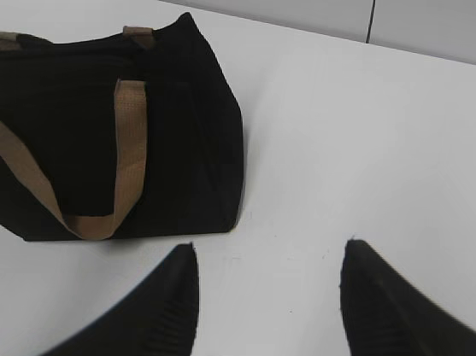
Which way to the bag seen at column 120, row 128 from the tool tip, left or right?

That's left.

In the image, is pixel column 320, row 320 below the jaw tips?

Yes.

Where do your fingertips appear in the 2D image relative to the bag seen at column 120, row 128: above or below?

The fingertips appear below the bag seen at column 120, row 128 in the 2D image.

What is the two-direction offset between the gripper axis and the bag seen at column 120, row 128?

The gripper should go 12 cm left and 3 cm down.

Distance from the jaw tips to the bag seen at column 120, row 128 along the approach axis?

The bag seen at column 120, row 128 is 25 cm ahead.

